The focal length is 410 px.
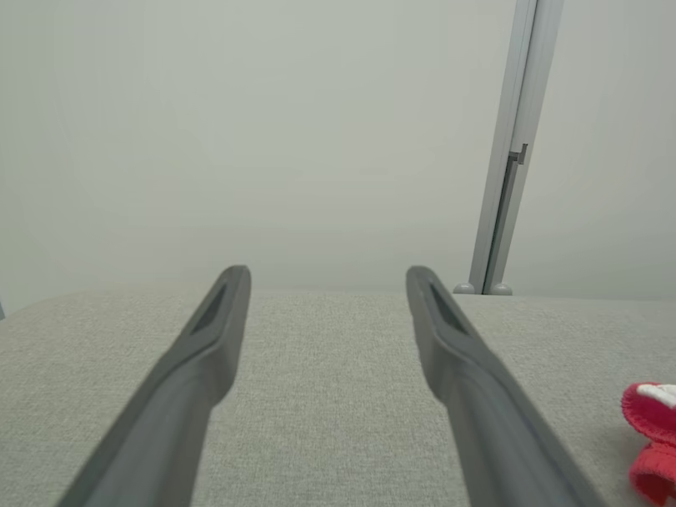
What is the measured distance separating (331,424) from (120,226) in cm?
68.3

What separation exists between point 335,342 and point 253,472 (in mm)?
150

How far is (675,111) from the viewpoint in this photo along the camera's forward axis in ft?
2.152

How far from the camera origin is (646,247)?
75.5cm

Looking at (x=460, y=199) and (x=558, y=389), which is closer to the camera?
(x=558, y=389)

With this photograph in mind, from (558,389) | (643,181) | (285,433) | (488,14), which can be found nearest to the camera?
(285,433)

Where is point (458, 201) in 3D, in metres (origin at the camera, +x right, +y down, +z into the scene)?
(0.216, -0.093, 0.734)

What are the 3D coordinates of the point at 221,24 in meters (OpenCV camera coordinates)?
(-0.185, -0.363, 0.641)

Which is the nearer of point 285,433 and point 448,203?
point 285,433

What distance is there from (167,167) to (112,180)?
11.3cm

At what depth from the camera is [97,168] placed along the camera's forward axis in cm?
75.0

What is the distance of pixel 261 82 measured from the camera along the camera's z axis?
0.673 meters

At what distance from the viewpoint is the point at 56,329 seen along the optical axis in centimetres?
40.8

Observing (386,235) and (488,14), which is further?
(386,235)

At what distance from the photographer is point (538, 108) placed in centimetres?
66.9

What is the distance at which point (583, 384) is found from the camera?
32.6 centimetres

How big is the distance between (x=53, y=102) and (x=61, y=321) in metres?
0.485

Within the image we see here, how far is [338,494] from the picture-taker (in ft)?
0.779

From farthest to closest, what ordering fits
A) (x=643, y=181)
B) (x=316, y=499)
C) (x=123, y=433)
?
(x=643, y=181) > (x=316, y=499) > (x=123, y=433)

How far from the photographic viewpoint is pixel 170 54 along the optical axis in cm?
66.3

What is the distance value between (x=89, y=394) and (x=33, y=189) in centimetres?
65.1

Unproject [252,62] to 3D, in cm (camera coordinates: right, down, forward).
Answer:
(-13.9, -31.0, 66.1)

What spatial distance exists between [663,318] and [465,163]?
0.376 m
